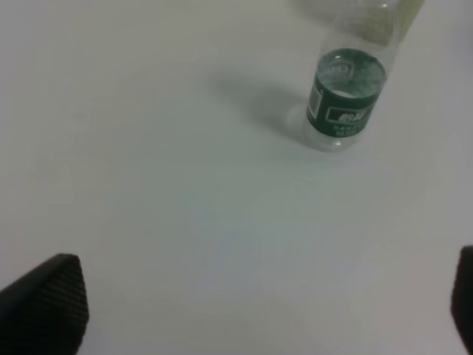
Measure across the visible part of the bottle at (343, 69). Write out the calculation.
Physical size ≈ 5.1 cm
Edge pixels: (319, 61), (384, 83)
Size in pixels = √((384 − 319)² + (83 − 61)²) = 69 px
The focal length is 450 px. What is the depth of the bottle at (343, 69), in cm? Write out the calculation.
Depth = focal length × physical size ÷ size in pixels = 450 × 5.1 ÷ 69 = 33.3 cm
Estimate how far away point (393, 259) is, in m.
0.342
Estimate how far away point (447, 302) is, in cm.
32.4
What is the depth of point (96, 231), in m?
0.338
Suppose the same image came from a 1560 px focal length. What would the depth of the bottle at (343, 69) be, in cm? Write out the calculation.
Depth = focal length × physical size ÷ size in pixels = 1560 × 5.1 ÷ 69 = 115.3 cm
